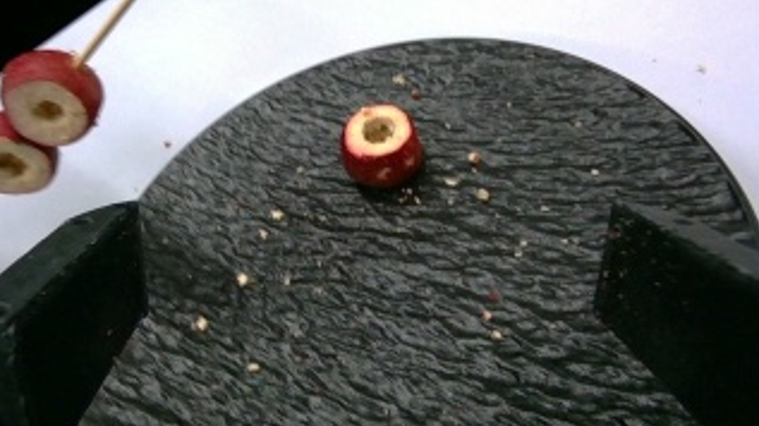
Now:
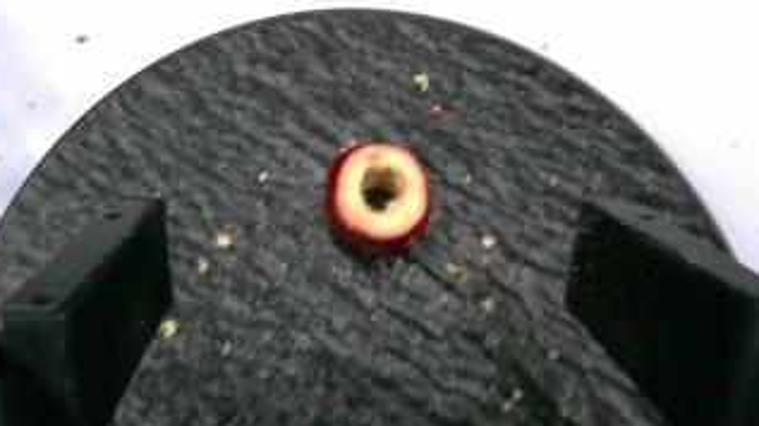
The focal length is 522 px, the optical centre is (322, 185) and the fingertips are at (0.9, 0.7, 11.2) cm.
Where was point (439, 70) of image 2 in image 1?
[411, 69]
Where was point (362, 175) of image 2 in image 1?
[362, 124]
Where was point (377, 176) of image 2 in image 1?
[373, 124]
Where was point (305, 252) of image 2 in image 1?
[335, 201]
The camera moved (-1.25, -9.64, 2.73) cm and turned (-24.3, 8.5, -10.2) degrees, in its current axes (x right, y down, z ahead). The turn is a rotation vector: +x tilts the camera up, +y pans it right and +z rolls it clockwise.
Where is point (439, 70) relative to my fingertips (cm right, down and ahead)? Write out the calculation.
Same point in image 1: (411, 69)
Lens distortion: small
Corrected for the turn = (411, 69) rotated by (24.3, -8.5, 10.2) degrees = (387, -184)
Parallax in y = -184 - 70 = -254 px
Pixels from centre = -184 - 185 = -369 px
Depth = (focal length · move down - pixels from centre · move ahead) / parallax = (522 · (-9.64) - (-369) · 2.73) / (-254) = (-5032.08 - (-1007.37)) / (-254) = -4024.71 / (-254) = 15.8 cm
Right of the camera = (x - centre x) · depth / focal length = (439 - 322) · 15.8 / 522 = 3.5 cm
Down from the camera = (y - centre y) · depth / focal length = (70 - 185) · 15.8 / 522 = -3.5 cm
Offset = (right, down, depth) - fingertips = (3.5, -3.5, 15.8) - (0.9, 0.7, 11.2) = (2.6, -4.2, 4.6) cm
Between the fingers? no
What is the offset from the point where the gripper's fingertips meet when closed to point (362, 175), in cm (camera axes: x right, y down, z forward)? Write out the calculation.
Same point in image 1: (362, 124)
Lens distortion: small
Corrected for the turn = (362, 124) rotated by (24.3, -8.5, 10.2) degrees = (318, -124)
Parallax in y = -124 - 175 = -299 px
Pixels from centre = -124 - 185 = -309 px
Depth = (focal length · move down - pixels from centre · move ahead) / parallax = (522 · (-9.64) - (-309) · 2.73) / (-299) = (-5032.08 - (-843.57)) / (-299) = -4188.51 / (-299) = 14.0 cm
Right of the camera = (x - centre x) · depth / focal length = (362 - 322) · 14.0 / 522 = 1.1 cm
Down from the camera = (y - centre y) · depth / focal length = (175 - 185) · 14.0 / 522 = -0.3 cm
Offset = (right, down, depth) - fingertips = (1.1, -0.3, 14.0) - (0.9, 0.7, 11.2) = (0.2, -1.0, 2.8) cm
Between the fingers? no
